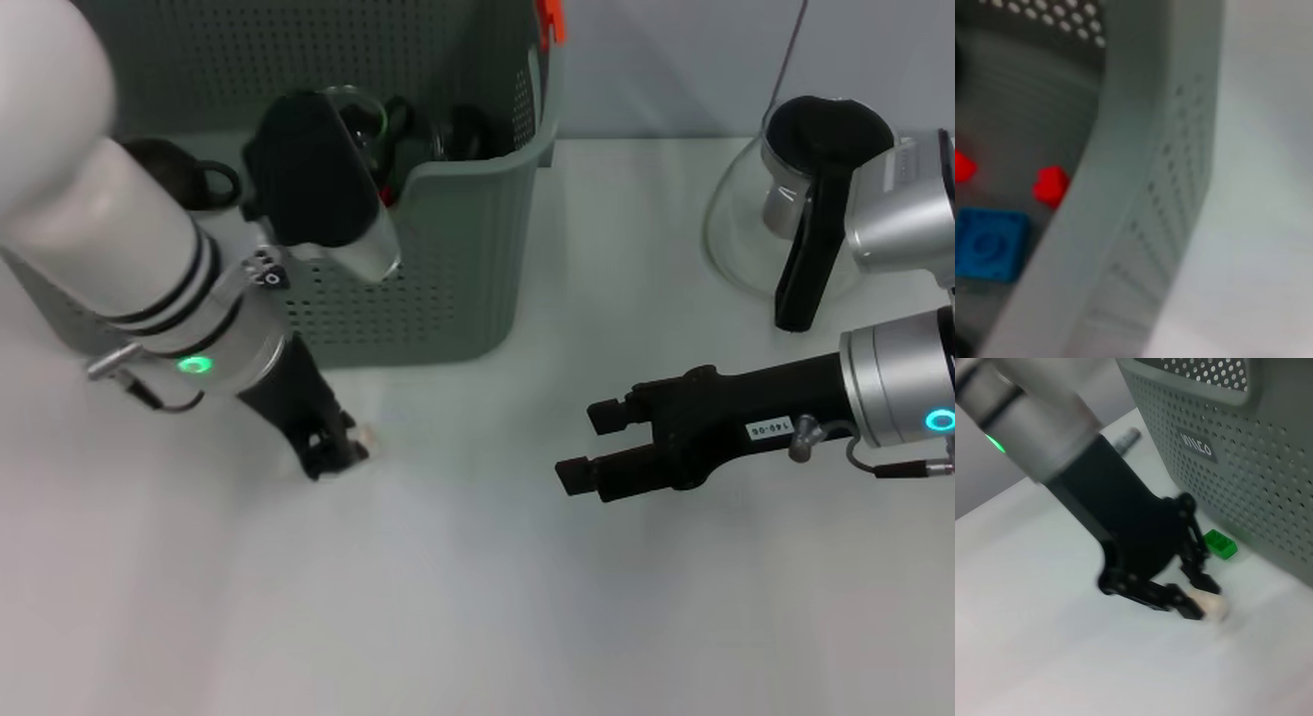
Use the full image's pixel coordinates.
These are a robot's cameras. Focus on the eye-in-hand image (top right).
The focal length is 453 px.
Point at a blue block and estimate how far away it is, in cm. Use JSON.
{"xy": [989, 244], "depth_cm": 21.9}
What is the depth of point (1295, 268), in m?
0.221
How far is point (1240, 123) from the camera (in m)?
0.248
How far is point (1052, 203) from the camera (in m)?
0.229
